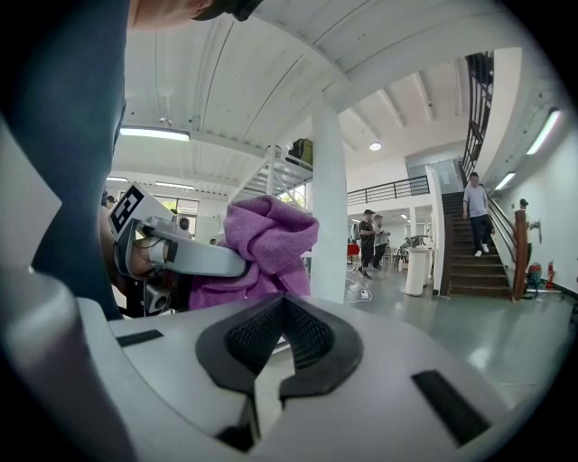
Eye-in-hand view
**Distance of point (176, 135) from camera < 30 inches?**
no

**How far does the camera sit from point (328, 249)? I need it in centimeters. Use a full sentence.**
Relative to the camera, point (328, 249) sits at a depth of 110.9 centimeters.

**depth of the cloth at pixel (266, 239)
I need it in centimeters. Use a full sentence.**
From the viewpoint of this photo, the cloth at pixel (266, 239) is 12.9 centimeters away.

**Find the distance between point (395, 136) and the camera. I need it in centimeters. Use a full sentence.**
The range from the camera to point (395, 136) is 477.8 centimeters.

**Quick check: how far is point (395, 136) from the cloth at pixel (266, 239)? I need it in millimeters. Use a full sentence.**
A string stretched from point (395, 136) to the cloth at pixel (266, 239) would measure 8215 millimeters.

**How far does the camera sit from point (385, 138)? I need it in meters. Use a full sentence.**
The estimated depth of point (385, 138) from the camera is 5.171 meters.

